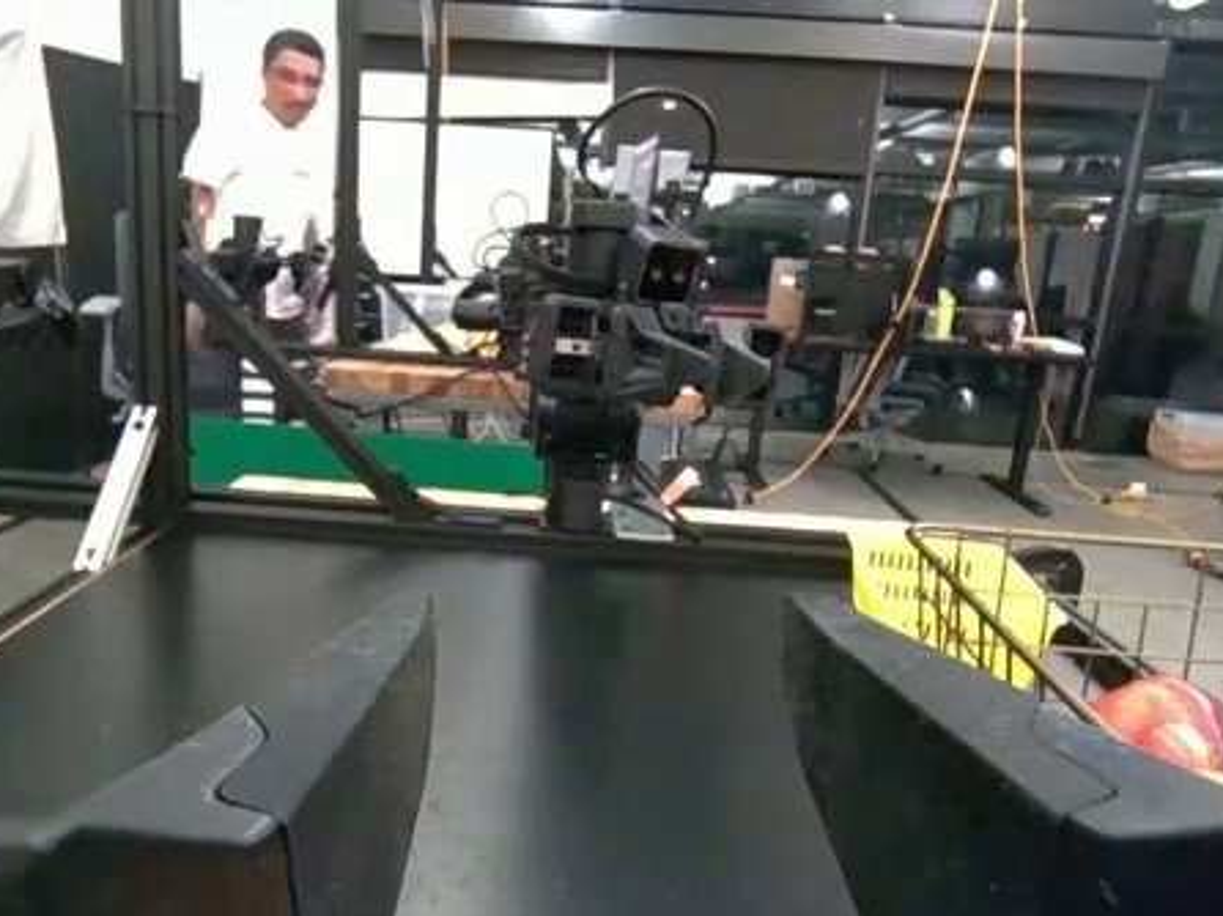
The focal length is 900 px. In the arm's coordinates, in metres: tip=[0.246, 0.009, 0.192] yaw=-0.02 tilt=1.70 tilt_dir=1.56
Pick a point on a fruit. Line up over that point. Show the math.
Fruit: pixel (1158, 711)
Spot straight below the gripper: below the image
Offset right in the image ≈ 0.284 m
Offset up in the image ≈ 0.277 m
Image right, in the arm's axes = (cos(yaw), sin(yaw)) = (cos(-0.02), sin(-0.02)) = (1.000, -0.020)
Image up, in the arm's axes = (-sin(yaw), cos(yaw)) = (0.020, 1.000)
Move = offset right × image right + offset up × image up = 0.284 × (1.000, -0.020) + 0.277 × (0.020, 1.000) = (0.290, 0.271) m
Target = tip + move = (0.246, 0.009) + (0.290, 0.271) = (0.536, 0.280) m
Distance to move = √(0.290² + 0.271²) = 0.397 m
Lined up before moving (within 0.02 m)? 0.397 ≥ 0.02, so no
